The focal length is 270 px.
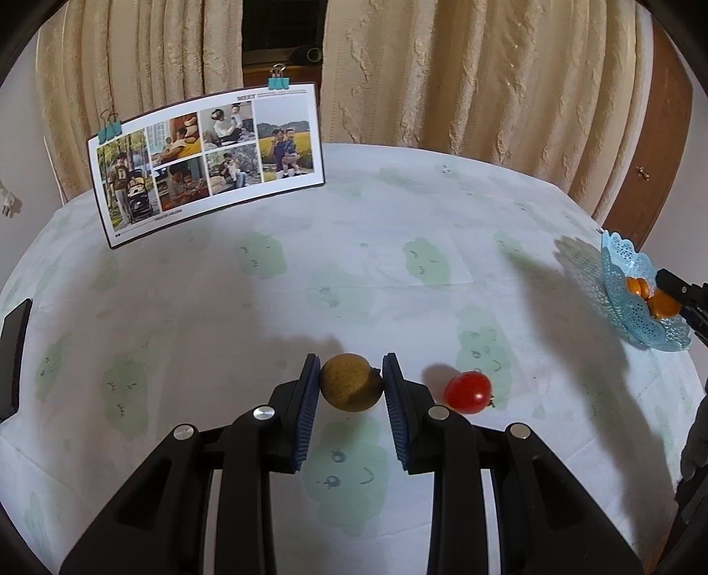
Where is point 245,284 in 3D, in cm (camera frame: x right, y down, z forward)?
(-8.6, -0.6, 21.1)

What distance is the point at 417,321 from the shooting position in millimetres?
199

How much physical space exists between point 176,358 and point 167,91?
0.554 m

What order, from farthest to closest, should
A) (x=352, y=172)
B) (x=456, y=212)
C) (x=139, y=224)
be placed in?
(x=352, y=172) > (x=456, y=212) > (x=139, y=224)

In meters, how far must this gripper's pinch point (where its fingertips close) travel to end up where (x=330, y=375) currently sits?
0.024

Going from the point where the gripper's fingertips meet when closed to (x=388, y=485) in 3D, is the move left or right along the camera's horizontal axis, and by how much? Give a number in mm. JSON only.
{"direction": "right", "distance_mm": 20}

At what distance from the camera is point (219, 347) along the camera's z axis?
170 millimetres

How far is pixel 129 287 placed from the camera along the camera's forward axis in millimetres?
196

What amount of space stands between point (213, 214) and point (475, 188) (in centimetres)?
38.6

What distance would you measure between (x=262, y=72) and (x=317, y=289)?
0.623 m

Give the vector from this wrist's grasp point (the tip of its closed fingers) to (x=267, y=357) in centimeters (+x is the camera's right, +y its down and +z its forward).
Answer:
(-5.5, 0.8, 3.8)

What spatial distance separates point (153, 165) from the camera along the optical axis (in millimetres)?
222

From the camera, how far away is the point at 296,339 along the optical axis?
0.181 metres

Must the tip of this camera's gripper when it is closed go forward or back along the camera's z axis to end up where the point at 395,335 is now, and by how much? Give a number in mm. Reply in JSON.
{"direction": "forward", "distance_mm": 59}

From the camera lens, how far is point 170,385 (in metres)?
0.144

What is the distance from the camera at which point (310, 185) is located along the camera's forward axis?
33.3cm

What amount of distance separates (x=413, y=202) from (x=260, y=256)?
0.202 metres

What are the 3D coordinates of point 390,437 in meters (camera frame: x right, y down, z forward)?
(0.022, 0.083, 0.139)

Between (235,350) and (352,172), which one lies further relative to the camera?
(352,172)

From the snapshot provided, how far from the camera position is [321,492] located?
0.115 meters

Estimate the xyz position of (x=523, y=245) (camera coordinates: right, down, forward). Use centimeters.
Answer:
(21.6, -5.8, 29.0)

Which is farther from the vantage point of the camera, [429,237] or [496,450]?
[429,237]

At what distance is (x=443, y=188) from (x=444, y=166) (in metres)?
0.084

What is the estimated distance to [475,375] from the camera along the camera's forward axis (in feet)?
0.474

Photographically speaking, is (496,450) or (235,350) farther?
(235,350)

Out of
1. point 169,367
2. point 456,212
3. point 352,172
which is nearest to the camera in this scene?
point 169,367

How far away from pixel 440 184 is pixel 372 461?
0.378 meters
